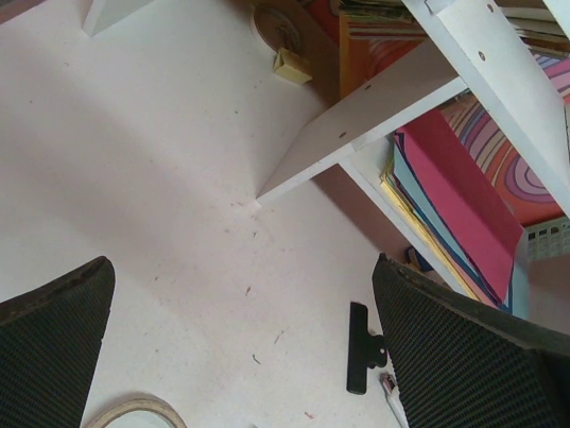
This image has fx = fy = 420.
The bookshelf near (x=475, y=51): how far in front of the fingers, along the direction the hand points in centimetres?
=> 19.1 centimeters more.
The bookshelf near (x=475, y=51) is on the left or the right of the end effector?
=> The bookshelf near (x=475, y=51)? right.
